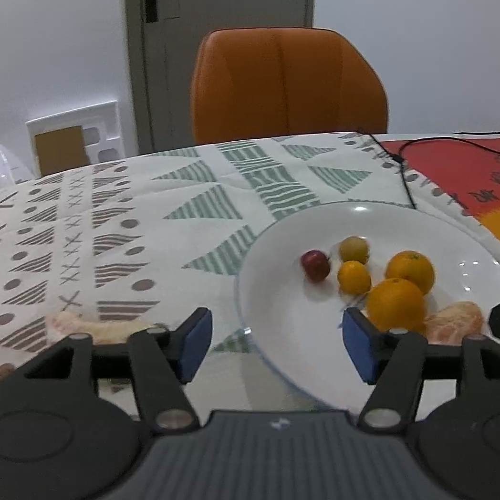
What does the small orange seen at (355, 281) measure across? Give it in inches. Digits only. 0.9
